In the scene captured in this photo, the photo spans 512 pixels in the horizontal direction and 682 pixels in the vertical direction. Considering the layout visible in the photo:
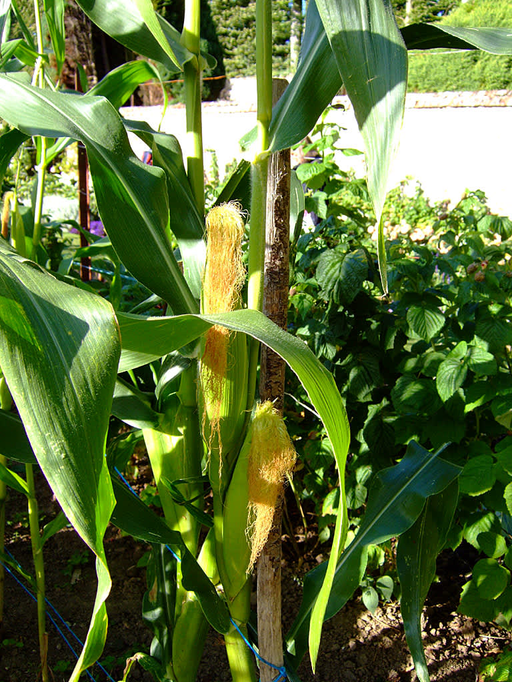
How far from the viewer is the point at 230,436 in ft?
2.36

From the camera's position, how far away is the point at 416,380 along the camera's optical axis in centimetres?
120

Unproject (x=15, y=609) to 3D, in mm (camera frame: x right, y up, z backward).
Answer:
(-617, -691, -1429)

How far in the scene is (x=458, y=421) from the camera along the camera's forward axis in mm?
1156

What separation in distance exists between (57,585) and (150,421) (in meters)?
0.91

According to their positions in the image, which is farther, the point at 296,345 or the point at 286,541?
the point at 286,541

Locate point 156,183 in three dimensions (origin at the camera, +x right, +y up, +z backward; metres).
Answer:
(-0.12, 0.20, -0.70)

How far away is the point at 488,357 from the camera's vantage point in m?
1.07

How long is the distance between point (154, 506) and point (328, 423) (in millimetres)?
1400

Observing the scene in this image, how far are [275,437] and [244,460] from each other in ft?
0.19

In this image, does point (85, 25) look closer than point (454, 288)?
No

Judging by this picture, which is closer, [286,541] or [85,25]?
[286,541]

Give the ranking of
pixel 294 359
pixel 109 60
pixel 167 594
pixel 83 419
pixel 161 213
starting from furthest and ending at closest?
pixel 109 60
pixel 167 594
pixel 161 213
pixel 294 359
pixel 83 419

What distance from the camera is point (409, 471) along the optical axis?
0.95 metres

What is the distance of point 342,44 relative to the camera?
49cm

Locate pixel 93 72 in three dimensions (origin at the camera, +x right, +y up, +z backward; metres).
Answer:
(-1.87, 3.09, -6.38)

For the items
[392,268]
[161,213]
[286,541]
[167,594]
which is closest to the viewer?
[161,213]

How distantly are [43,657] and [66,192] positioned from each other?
5428 mm

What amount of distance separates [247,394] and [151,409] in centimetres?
24

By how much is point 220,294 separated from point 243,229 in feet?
0.28

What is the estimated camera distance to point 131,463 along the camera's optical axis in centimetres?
196

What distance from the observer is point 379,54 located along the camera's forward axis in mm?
492

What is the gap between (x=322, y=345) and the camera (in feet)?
4.08
